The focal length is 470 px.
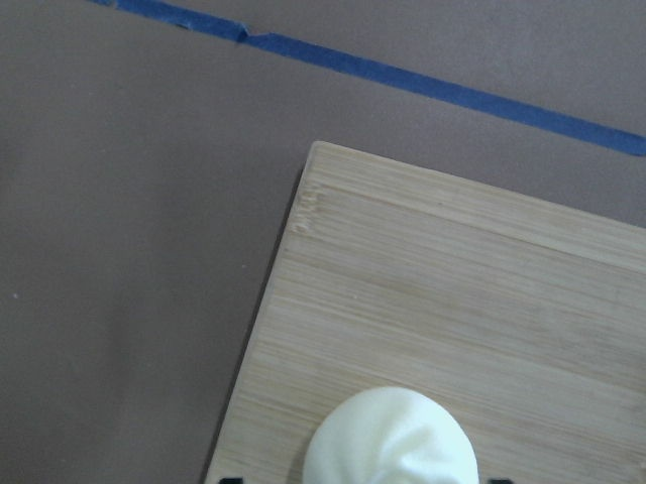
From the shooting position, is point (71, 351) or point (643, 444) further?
point (71, 351)

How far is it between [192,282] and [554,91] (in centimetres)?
19.4

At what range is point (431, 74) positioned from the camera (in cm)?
22.6

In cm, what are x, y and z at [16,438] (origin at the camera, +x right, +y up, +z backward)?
(-13.2, -8.5, -19.9)

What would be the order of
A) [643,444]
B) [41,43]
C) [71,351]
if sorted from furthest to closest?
1. [41,43]
2. [71,351]
3. [643,444]

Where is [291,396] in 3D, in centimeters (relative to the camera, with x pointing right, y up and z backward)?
(-1.3, -6.3, -18.6)

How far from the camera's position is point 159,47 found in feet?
0.745

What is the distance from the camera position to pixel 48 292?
20.9 cm

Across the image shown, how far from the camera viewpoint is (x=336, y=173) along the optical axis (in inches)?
8.00

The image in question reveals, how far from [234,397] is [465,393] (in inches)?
3.64

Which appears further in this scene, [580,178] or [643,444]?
[580,178]

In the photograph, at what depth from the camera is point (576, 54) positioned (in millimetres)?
227

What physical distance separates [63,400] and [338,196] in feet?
0.489

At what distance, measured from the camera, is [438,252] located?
19.6 centimetres

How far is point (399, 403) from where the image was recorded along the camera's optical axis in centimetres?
16.4

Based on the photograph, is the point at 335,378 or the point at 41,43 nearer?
the point at 335,378

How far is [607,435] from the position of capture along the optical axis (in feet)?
0.598

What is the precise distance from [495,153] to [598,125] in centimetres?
5.2

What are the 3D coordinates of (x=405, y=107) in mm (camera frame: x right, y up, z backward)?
(39, 64, -223)

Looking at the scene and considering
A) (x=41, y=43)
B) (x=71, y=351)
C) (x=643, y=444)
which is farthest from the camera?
(x=41, y=43)

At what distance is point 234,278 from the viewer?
21.0cm

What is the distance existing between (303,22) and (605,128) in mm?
154

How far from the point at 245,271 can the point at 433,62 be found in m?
0.136
